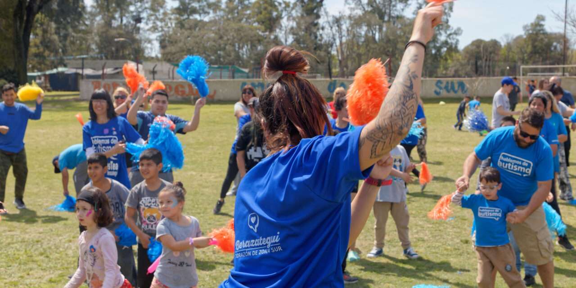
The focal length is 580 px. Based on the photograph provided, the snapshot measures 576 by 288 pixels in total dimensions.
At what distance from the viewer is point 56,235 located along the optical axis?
7711mm

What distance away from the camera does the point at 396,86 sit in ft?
5.64

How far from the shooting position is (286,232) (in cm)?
191

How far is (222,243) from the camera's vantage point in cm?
393

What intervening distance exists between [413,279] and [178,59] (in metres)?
61.8

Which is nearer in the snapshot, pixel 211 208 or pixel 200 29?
pixel 211 208

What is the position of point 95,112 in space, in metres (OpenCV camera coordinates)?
(-2.07, -0.34, 6.25)

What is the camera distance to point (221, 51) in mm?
63375

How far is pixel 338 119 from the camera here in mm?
6676

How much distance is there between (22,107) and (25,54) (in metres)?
32.3

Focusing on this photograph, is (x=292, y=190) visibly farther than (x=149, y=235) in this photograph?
No

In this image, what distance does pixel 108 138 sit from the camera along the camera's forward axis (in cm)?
627

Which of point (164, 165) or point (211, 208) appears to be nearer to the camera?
point (164, 165)

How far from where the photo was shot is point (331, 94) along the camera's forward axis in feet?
112

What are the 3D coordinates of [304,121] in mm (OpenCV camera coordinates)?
(58, -80, 2045)

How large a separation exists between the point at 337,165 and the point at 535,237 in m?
4.04

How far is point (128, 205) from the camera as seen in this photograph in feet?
17.0

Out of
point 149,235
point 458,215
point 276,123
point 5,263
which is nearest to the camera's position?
point 276,123

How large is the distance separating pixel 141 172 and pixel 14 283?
6.18ft

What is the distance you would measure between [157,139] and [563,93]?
8.40 m

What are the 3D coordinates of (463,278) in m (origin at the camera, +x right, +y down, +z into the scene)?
(1.78, 1.36, 5.91)

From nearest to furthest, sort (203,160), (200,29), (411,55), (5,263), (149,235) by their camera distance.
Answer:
(411,55), (149,235), (5,263), (203,160), (200,29)

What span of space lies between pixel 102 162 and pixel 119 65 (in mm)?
59858
